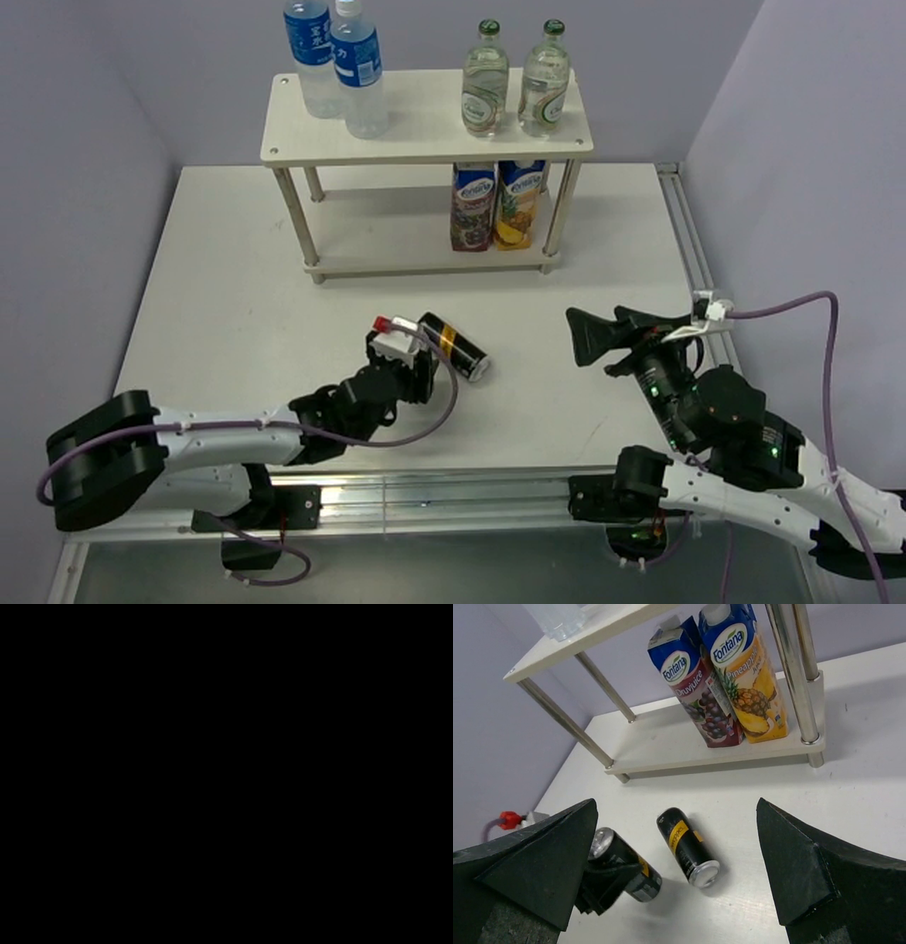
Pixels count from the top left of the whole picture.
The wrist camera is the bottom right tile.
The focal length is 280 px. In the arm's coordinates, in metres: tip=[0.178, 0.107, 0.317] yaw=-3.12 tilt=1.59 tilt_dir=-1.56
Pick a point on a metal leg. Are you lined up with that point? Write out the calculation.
Metal leg: at (793, 668)
Where the gripper would land if lowered vertically: (798, 927)
Gap right in the picture ≈ 0.098 m
Gap up in the picture ≈ 0.249 m
Picture right, in the arm's axes = (cos(yaw), sin(yaw)) = (cos(-3.12), sin(-3.12)) = (-1.000, -0.022)
Picture up, in the arm's axes = (-sin(yaw), cos(yaw)) = (0.022, -1.000)
Move = gap right × picture right + gap up × picture up = 0.098 × (-1.000, -0.022) + 0.249 × (0.022, -1.000) = (-0.093, -0.251) m
Goal = tip + move = (0.178, 0.107) + (-0.093, -0.251) = (0.085, -0.144) m
Distance to move = √((-0.093)² + (-0.251)²) = 0.268 m
Lined up (within 0.02 m)? 0.268 ≥ 0.02, so no
